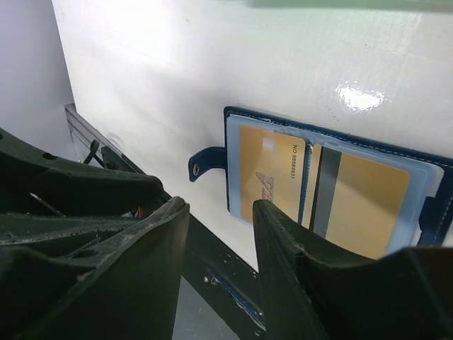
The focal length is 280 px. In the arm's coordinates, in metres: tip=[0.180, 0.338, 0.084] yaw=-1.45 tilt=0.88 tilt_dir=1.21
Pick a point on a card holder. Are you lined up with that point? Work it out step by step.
Card holder: pixel (367, 195)
Where the gripper would land, going straight down: (291, 164)
Gap right in the image: about 0.051 m
Gap up in the image: about 0.001 m
Image right, in the arm's axes = (cos(yaw), sin(yaw)) = (cos(-1.45), sin(-1.45)) = (0.121, -0.993)
Image up, in the arm's axes = (-sin(yaw), cos(yaw)) = (0.993, 0.121)
Move = gap right * image right + gap up * image up = 0.051 * (0.121, -0.993) + 0.001 * (0.993, 0.121) = (0.007, -0.051) m
New position = tip + move = (0.180, 0.338) + (0.007, -0.051) = (0.187, 0.287) m
Length of the move = sqrt(0.007^2 + (-0.051)^2) = 0.051 m
Lined up (within 0.02 m)? 0.051 >= 0.02, so no
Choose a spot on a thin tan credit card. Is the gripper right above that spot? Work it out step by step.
Thin tan credit card: pixel (271, 155)
Where the gripper would land, going straight down: (291, 164)
Gap right in the image: about -0.017 m
Gap up in the image: about 0.001 m
Image right, in the arm's axes = (cos(yaw), sin(yaw)) = (cos(-1.45), sin(-1.45)) = (0.121, -0.993)
Image up, in the arm's axes = (-sin(yaw), cos(yaw)) = (0.993, 0.121)
Move = gap right * image right + gap up * image up = -0.017 * (0.121, -0.993) + 0.001 * (0.993, 0.121) = (-0.001, 0.017) m
New position = tip + move = (0.180, 0.338) + (-0.001, 0.017) = (0.179, 0.355) m
Length of the move = sqrt((-0.001)^2 + 0.017^2) = 0.017 m
Lined up (within 0.02 m)? 0.017 < 0.02, so yes
